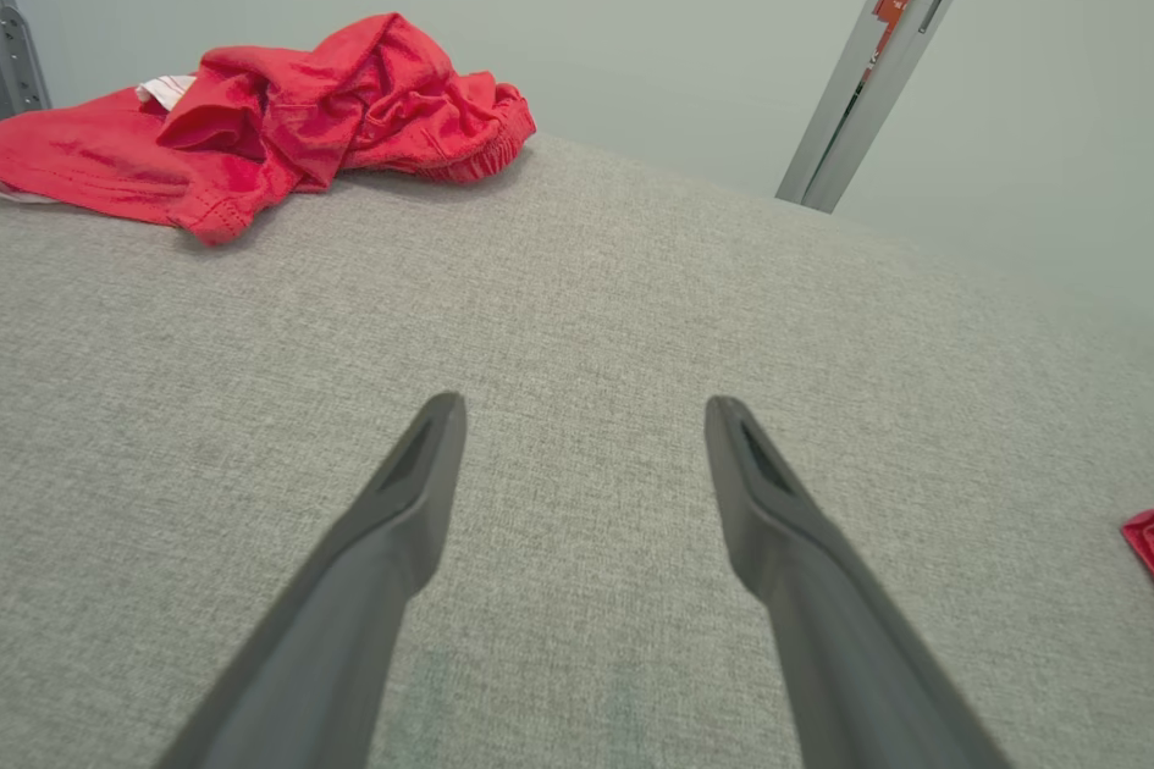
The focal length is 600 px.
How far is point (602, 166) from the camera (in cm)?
38.4
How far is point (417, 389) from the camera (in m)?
0.204
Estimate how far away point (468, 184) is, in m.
0.316
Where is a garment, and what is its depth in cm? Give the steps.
Position in the image: (287, 116)
Edge pixels: (17, 195), (494, 78)
Apparent span = √((494 - 17)² + (195 - 78)²) = 491 px
Physical span ≈ 22.3 cm
Depth = focal length · physical span / apparent span = 600 · 22.3 / 491 = 27.3 cm
